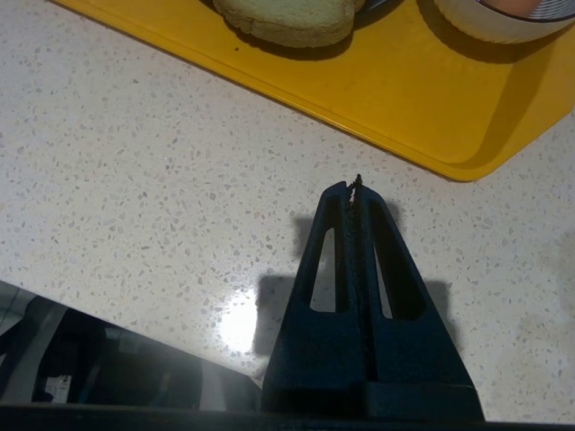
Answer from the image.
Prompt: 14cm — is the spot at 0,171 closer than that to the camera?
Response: No

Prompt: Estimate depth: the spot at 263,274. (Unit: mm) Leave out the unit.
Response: 249

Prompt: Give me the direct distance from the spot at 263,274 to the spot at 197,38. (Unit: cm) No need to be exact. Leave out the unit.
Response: 17

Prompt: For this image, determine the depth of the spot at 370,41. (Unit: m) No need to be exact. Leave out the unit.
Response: 0.27

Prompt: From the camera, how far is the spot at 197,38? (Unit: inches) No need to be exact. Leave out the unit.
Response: 11

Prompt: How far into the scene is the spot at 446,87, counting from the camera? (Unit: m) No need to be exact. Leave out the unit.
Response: 0.26

